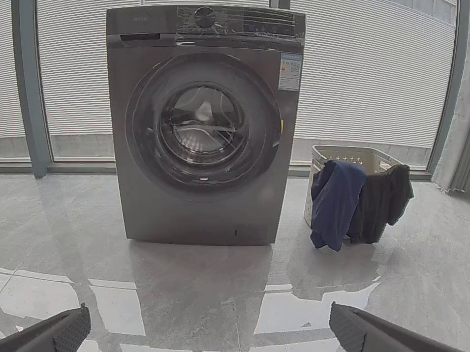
To be in the horizontal centre of the wrist-camera image, the black garment @ (387, 194) would need to be nudged to the left.
If the grey washing machine @ (203, 81) were picked up and set down at the black garment @ (387, 194), it would have traveled across the image to the right.
The answer for where the grey washing machine @ (203, 81) is vertically in the image relative to the black garment @ (387, 194) is up.
